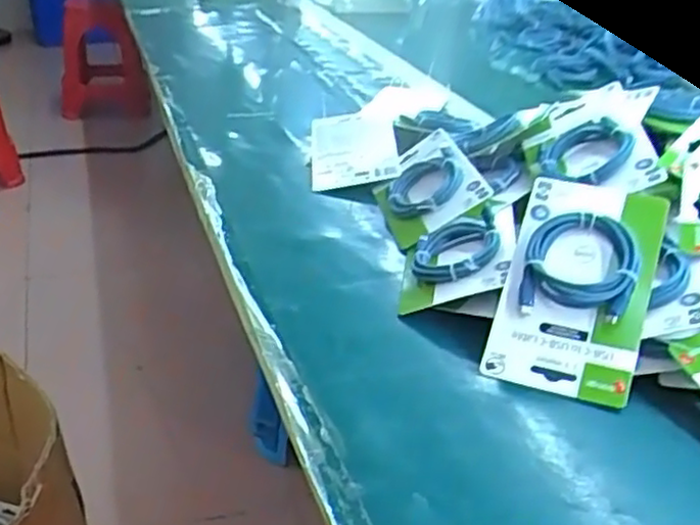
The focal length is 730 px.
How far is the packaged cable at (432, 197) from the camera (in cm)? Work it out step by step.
Opposite edges: (386, 223), (476, 168)
Real span ≈ 11.1 cm
Span in pixels = sqrt((476 - 386)^2 + (223 - 168)^2) = 105 px
Distance = focal length * real span / span in pixels = 730 * 11.1 / 105 = 77.2 cm
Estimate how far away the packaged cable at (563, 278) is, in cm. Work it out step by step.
Opposite edges: (602, 186), (553, 394)
Real span ≈ 16.0 cm
Span in pixels = sqrt((602 - 553)^2 + (394 - 186)^2) = 214 px
Distance = focal length * real span / span in pixels = 730 * 16.0 / 214 = 54.6 cm
